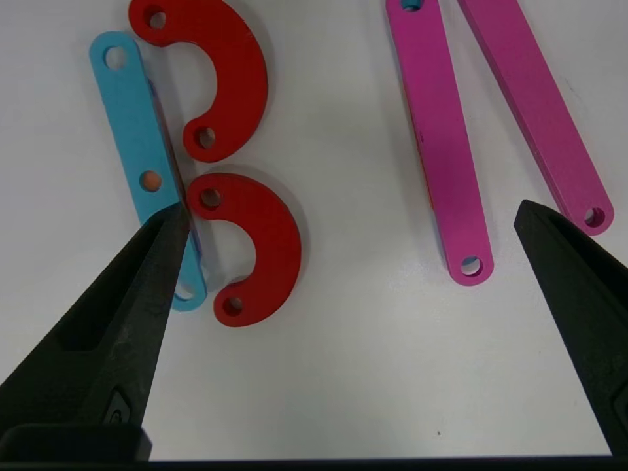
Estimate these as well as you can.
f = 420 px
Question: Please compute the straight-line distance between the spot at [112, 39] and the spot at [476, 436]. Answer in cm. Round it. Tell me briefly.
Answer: I'd say 25 cm.

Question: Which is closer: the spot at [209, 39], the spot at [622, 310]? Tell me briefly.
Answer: The spot at [622, 310] is nearer.

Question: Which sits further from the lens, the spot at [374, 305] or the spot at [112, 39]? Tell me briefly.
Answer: It's the spot at [374, 305].

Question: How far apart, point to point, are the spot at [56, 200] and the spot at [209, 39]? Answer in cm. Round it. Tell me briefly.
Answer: I'd say 10 cm.

